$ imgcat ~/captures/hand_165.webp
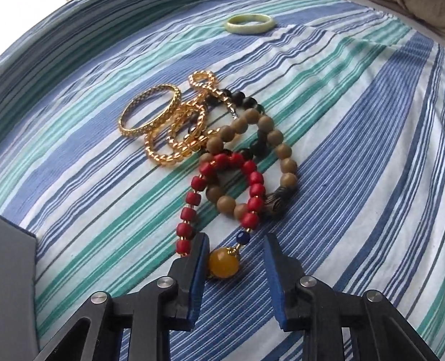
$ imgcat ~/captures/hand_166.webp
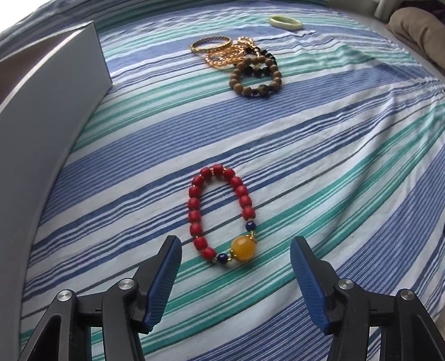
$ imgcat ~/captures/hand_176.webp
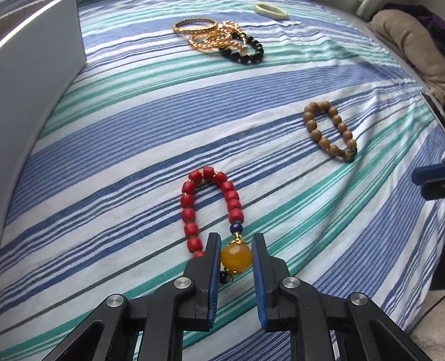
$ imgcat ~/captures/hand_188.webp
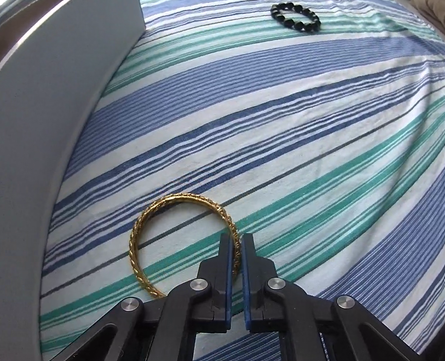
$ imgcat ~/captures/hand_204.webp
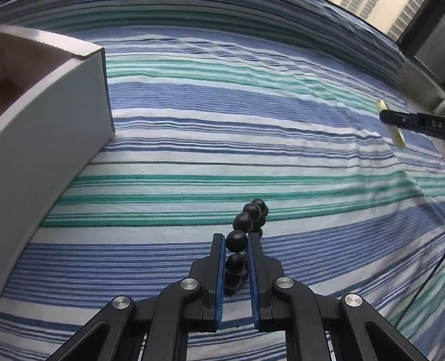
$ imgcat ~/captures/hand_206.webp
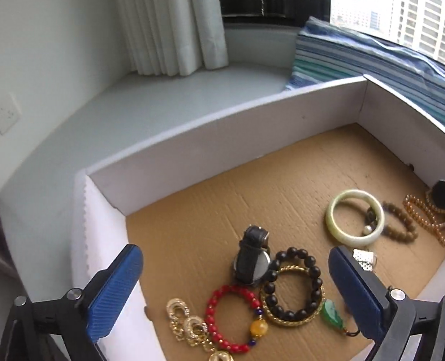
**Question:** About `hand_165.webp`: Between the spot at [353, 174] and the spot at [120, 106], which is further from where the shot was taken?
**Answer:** the spot at [120, 106]

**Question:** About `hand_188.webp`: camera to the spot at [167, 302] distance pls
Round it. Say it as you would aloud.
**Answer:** seven centimetres

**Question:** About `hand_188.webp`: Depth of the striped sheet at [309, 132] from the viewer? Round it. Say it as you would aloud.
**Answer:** sixteen centimetres

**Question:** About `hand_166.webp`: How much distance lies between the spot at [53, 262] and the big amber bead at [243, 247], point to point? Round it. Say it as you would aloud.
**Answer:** sixteen centimetres

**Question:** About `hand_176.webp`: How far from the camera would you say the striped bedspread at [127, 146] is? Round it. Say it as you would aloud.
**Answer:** seventeen centimetres

